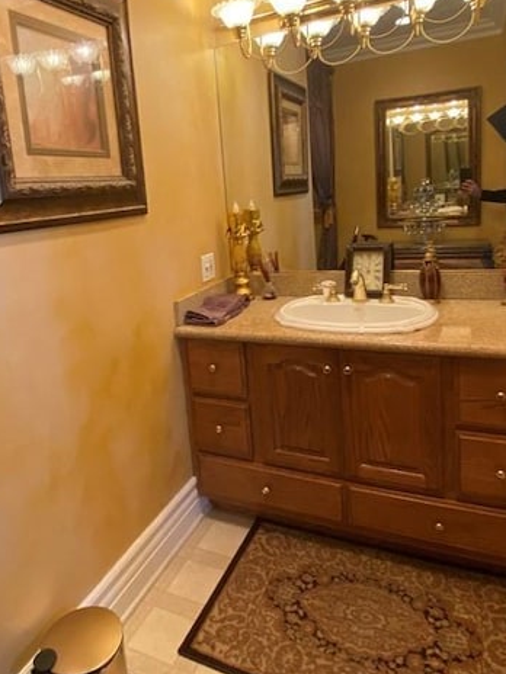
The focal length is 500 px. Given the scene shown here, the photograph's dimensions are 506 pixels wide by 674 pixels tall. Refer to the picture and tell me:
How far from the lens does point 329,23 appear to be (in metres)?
1.93

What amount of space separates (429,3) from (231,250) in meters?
1.23

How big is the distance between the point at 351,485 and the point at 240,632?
1.99 feet

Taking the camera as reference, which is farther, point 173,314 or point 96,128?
point 173,314

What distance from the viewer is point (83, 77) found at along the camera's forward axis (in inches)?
53.8

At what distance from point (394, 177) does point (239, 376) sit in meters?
1.06

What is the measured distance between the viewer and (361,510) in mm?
1954

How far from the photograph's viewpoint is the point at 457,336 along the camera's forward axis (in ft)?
5.64

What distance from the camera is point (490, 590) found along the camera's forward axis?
187 centimetres

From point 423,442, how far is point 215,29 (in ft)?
6.22

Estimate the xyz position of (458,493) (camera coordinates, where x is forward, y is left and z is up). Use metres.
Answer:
(1.81, -0.66, -0.49)

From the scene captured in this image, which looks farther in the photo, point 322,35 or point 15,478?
point 322,35

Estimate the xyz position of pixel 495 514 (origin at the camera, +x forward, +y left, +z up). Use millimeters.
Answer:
(1784, -752, -544)

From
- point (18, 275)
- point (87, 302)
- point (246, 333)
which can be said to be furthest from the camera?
point (246, 333)

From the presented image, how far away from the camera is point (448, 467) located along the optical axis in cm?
180

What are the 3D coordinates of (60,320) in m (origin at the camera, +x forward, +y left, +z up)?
(1.39, 0.57, 0.06)

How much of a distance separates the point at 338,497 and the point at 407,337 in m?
0.66

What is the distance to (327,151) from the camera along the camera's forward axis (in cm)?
217

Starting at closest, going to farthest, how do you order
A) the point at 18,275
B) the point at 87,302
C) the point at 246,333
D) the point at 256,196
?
the point at 18,275
the point at 87,302
the point at 246,333
the point at 256,196

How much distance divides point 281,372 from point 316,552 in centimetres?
70

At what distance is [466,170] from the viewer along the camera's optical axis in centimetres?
202

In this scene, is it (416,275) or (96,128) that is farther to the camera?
(416,275)

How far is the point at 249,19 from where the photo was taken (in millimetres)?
1922
